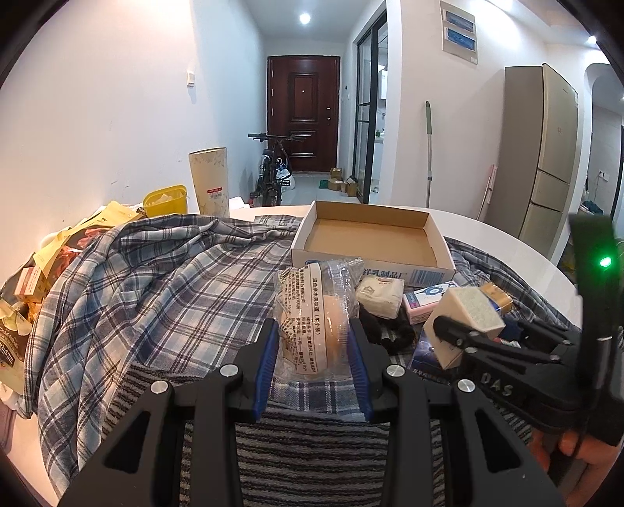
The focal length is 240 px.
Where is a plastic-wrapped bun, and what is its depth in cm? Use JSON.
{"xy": [315, 296], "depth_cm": 11.5}
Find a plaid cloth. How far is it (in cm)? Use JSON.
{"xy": [172, 295], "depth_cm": 27.8}
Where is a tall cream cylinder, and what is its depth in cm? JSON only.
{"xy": [209, 164], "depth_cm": 41.2}
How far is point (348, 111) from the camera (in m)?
2.980
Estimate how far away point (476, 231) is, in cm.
52.6
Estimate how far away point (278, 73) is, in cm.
302.3
